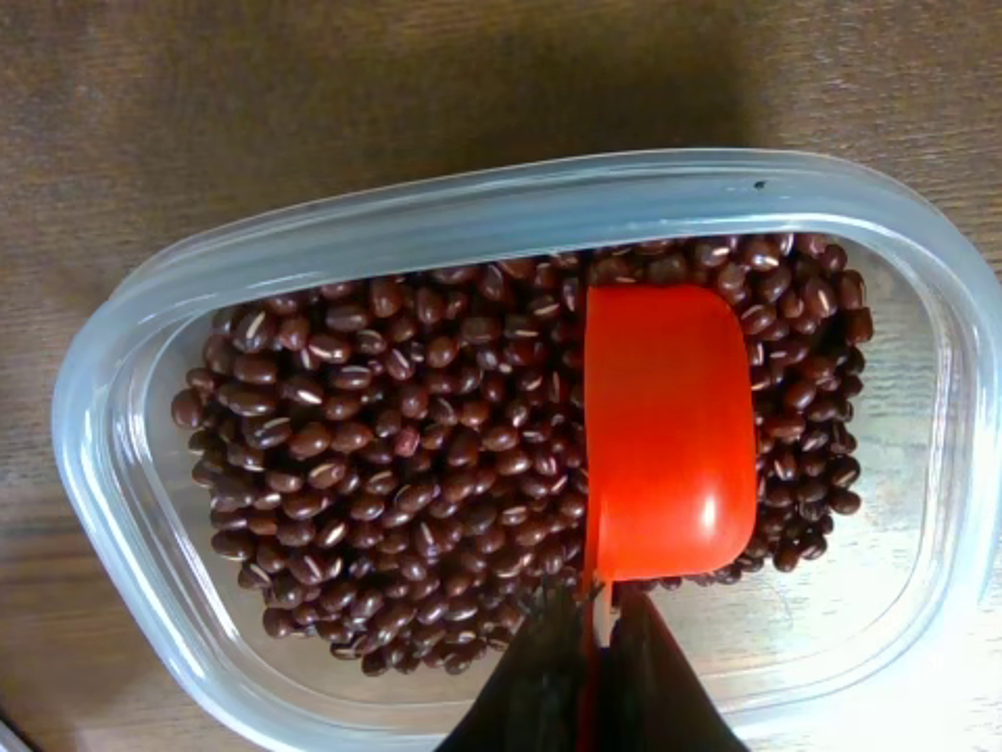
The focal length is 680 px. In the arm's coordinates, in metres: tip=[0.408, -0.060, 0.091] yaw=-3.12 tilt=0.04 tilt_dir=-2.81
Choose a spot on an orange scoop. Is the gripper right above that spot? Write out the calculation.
Orange scoop: pixel (666, 395)
Spot straight below the gripper: (598, 533)
Error right in the picture ~ 0.011 m
Error up in the picture ~ 0.021 m
Picture right, in the arm's axes = (cos(yaw), sin(yaw)) = (cos(-3.12), sin(-3.12)) = (-1.000, -0.022)
Picture up, in the arm's axes = (-sin(yaw), cos(yaw)) = (0.022, -1.000)
Move = error right * picture right + error up * picture up = 0.011 * (-1.000, -0.022) + 0.021 * (0.022, -1.000) = (-0.011, -0.021) m
Goal = tip + move = (0.408, -0.060) + (-0.011, -0.021) = (0.397, -0.081) m
Distance to move = sqrt((-0.011)**2 + (-0.021)**2) = 0.024 m
Lined up (within 0.02 m)? 0.024 >= 0.02, so no
